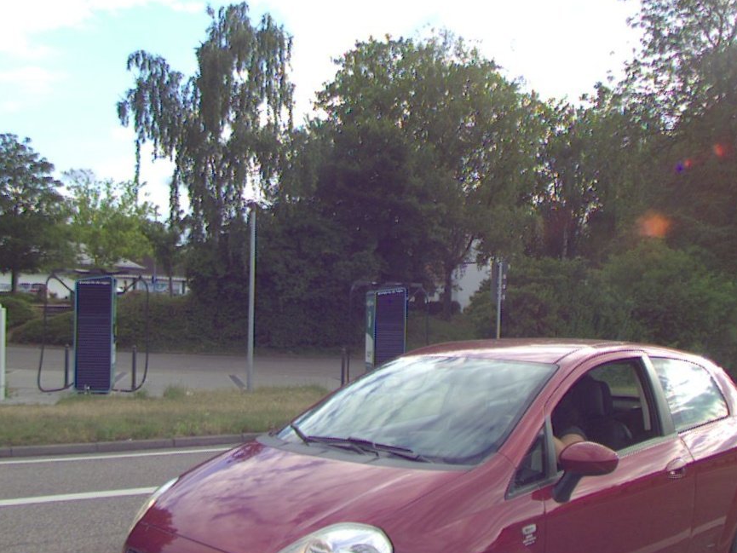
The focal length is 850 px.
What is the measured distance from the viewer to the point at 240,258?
1367 inches

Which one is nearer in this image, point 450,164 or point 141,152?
point 141,152

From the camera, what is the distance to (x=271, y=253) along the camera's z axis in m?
34.2

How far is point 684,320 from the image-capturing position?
27189 mm

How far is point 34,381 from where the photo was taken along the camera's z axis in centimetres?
1880

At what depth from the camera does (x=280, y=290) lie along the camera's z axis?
35.1 meters

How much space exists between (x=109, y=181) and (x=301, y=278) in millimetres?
39898

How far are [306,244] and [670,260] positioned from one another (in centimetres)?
1440

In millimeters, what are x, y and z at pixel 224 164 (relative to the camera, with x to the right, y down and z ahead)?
(-6417, -4731, 37425)

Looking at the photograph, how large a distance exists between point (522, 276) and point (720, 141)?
1318 centimetres

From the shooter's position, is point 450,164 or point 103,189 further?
point 103,189

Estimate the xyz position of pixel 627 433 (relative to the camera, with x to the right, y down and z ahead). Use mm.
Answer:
(1573, 925, 5269)

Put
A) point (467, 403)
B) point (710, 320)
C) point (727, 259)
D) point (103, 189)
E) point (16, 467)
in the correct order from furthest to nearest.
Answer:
point (103, 189) > point (727, 259) > point (710, 320) > point (16, 467) > point (467, 403)

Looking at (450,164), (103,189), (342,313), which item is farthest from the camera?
(103,189)

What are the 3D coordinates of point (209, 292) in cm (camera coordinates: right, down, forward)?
(-661, 63, 3451)

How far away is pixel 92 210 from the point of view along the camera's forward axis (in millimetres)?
68714

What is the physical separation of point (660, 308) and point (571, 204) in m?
28.6

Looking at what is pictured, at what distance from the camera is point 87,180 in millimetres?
70806

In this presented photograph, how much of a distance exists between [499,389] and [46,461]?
240 inches

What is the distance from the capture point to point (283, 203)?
109 ft

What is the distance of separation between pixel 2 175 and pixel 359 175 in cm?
2106

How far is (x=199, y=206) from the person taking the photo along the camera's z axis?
112 feet

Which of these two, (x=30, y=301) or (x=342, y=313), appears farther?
(x=30, y=301)
